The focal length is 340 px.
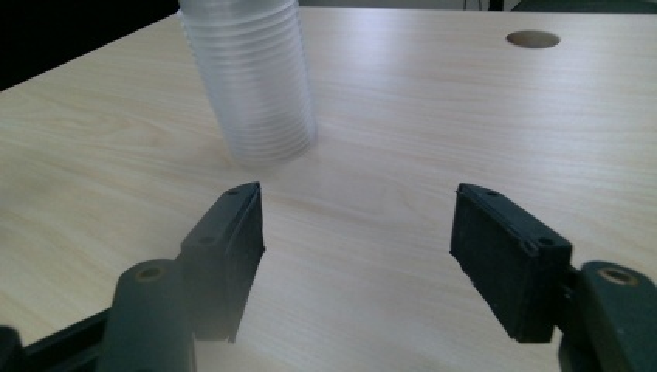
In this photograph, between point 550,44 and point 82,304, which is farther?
point 550,44

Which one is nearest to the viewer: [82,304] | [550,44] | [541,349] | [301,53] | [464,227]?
[464,227]

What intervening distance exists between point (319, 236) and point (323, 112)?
0.427 ft

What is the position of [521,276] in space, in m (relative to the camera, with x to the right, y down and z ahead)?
(0.041, 0.019, 0.070)

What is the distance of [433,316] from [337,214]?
3.00 inches

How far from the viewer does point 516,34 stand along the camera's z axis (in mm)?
365

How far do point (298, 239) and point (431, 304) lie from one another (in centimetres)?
7.6

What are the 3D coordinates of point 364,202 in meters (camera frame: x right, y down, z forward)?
(0.022, 0.010, 0.202)

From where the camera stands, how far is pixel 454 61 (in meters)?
0.326

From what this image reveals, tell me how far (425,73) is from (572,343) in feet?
0.942

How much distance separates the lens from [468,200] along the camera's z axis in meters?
0.090

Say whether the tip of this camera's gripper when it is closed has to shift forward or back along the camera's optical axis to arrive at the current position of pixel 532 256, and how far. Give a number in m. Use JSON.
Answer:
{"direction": "back", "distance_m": 0.045}

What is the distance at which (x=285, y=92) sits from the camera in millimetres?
207

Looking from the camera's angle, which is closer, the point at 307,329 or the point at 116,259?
the point at 307,329

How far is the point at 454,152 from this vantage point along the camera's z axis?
0.226 m

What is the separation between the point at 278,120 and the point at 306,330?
12.6 cm

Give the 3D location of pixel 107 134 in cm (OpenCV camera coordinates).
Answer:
(-19.4, -4.5, 29.5)

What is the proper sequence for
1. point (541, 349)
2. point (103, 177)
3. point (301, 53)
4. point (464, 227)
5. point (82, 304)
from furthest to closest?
1. point (103, 177)
2. point (301, 53)
3. point (82, 304)
4. point (541, 349)
5. point (464, 227)

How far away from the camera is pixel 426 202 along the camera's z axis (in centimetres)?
19.6

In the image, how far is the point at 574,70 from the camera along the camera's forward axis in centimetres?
28.8

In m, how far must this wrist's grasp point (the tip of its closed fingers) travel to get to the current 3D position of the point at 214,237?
0.053

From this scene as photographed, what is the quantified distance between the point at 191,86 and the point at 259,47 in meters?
0.197

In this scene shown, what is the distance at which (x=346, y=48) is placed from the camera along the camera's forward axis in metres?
0.376

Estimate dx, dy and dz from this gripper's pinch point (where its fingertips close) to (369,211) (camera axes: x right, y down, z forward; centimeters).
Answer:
(1.5, 0.9, 8.3)

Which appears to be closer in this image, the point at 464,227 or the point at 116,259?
the point at 464,227

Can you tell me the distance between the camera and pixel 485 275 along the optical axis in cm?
8.5

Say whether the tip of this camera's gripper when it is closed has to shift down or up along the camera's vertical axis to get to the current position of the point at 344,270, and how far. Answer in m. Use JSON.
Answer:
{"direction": "down", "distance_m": 0.036}
